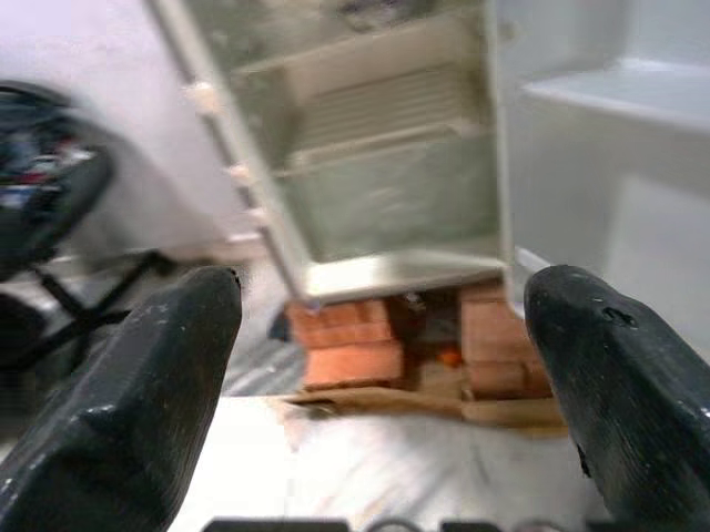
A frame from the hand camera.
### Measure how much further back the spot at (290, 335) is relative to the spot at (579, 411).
Approx. 102.5 cm.

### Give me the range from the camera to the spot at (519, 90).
Approx. 44.7 cm.

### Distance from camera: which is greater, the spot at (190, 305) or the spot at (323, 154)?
The spot at (323, 154).

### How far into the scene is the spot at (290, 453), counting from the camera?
Approx. 87.9 cm.

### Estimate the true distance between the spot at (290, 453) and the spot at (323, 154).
Approx. 57.5 cm.

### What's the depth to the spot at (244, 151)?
Approx. 66.4 cm.

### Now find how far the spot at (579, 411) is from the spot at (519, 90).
Approx. 43.6 cm.

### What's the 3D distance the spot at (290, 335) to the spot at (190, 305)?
Approx. 105.3 cm.

